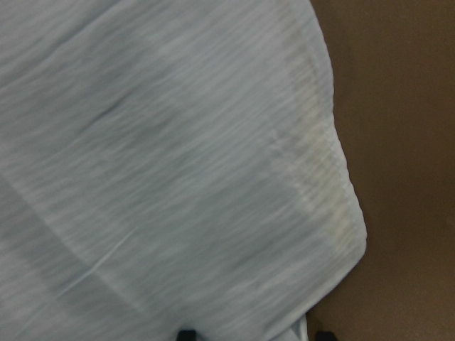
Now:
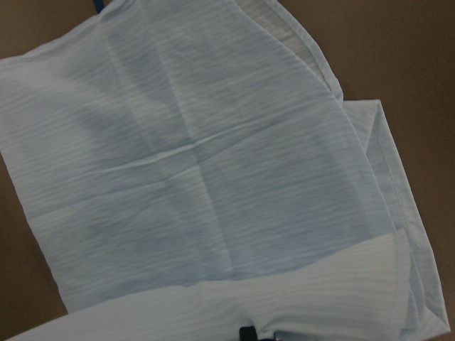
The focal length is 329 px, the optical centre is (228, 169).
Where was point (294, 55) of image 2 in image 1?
out of view
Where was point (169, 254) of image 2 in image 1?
out of view
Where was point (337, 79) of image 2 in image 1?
out of view
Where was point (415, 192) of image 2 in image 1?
[336, 60]
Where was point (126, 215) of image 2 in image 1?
out of view
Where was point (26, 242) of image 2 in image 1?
out of view
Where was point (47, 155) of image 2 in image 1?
out of view
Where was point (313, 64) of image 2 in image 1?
out of view
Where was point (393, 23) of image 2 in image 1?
out of view
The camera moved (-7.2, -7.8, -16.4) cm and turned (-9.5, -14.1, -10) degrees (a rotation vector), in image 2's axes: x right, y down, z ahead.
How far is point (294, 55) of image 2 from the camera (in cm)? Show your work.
Match in image 1: out of view, so can't triangulate
Depth ≈ 28.1 cm
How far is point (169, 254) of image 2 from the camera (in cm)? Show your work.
Match in image 1: out of view, so can't triangulate
Depth ≈ 33.3 cm
